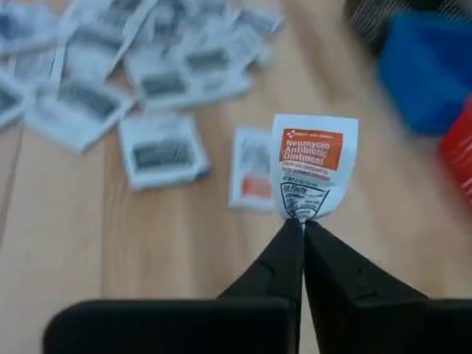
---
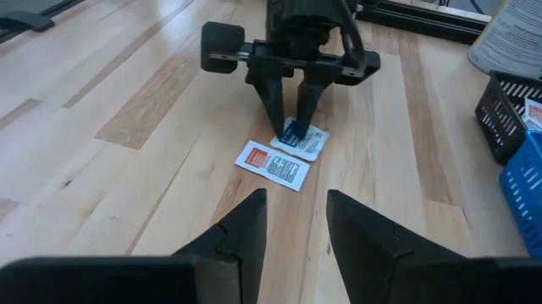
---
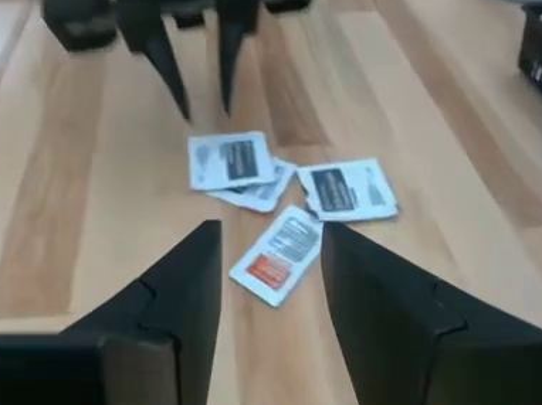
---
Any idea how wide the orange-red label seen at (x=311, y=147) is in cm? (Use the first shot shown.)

1.2 cm.

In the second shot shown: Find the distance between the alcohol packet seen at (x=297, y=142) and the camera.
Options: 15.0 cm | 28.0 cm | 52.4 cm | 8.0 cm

28.0 cm

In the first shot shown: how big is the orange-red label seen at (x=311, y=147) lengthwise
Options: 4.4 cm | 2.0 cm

2.0 cm

